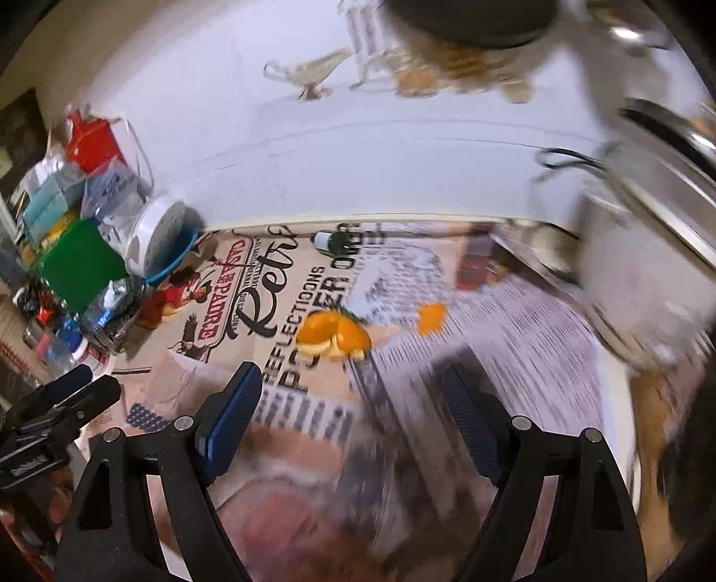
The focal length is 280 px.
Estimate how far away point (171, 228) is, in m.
0.485
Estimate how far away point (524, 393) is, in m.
0.247
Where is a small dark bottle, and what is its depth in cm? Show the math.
Position in the image: (329, 243)
Endpoints: (313, 244), (350, 244)
Apparent size = 350 - 313 = 37 px
Actual size ≈ 6.0 cm
Depth = focal length · actual size / apparent size = 280 · 6.0 / 37 = 45.4 cm
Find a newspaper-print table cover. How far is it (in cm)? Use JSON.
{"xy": [351, 477], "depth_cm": 23.1}
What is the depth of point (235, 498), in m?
0.224
